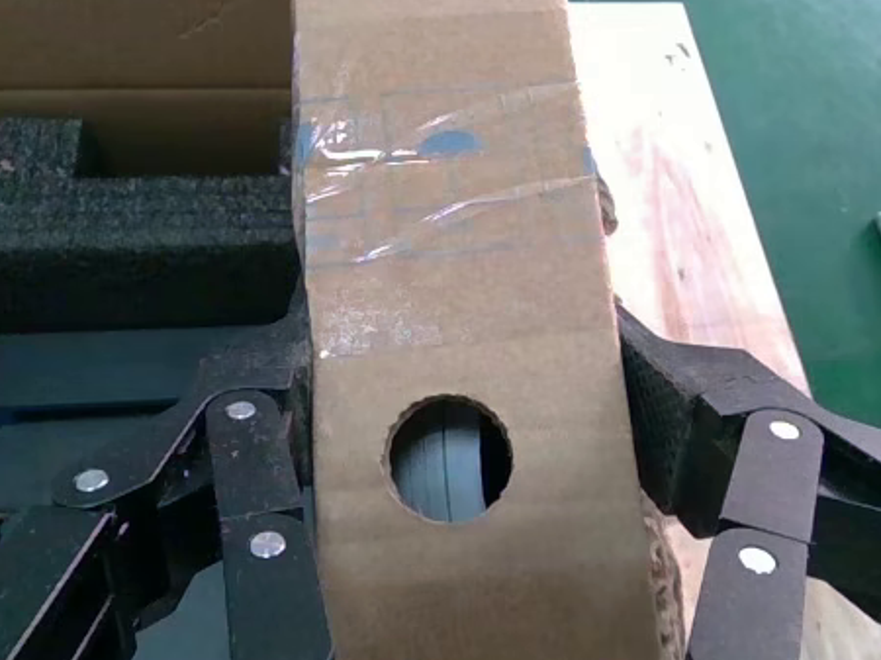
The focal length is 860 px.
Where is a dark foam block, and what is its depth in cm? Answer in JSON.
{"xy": [30, 251], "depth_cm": 38.1}
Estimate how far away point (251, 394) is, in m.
0.119
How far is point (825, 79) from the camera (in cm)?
156.1
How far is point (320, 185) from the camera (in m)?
0.143
